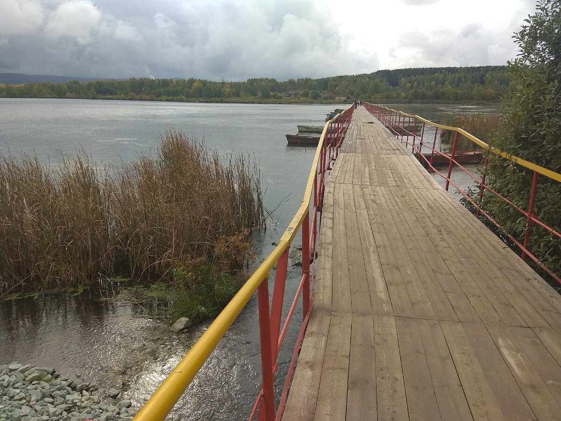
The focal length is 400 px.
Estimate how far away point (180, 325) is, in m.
5.676
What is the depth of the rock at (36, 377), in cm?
441.0
